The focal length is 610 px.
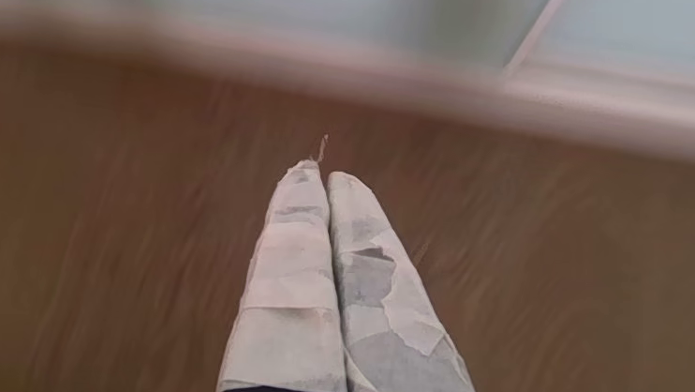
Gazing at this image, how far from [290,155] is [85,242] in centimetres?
27.5

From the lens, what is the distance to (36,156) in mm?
725

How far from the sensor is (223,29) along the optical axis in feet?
2.35

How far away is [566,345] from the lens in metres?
0.72

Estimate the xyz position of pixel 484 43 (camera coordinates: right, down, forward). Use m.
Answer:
(0.141, -0.160, 0.670)

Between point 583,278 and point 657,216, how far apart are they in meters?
0.12

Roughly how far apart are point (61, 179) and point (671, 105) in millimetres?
720

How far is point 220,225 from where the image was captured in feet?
2.38

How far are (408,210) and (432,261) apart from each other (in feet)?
0.22

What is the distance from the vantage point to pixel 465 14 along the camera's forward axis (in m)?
0.63

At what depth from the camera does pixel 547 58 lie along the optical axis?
2.232 ft

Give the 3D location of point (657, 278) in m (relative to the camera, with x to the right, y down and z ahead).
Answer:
(0.357, 0.098, 0.754)

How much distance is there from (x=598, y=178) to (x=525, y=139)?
98 millimetres

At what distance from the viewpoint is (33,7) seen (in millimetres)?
720

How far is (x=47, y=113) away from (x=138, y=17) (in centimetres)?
17.5

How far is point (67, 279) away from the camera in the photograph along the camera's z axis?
0.69 metres

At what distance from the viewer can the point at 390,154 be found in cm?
76.8

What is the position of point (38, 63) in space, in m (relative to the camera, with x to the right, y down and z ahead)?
(-0.411, -0.177, 0.762)
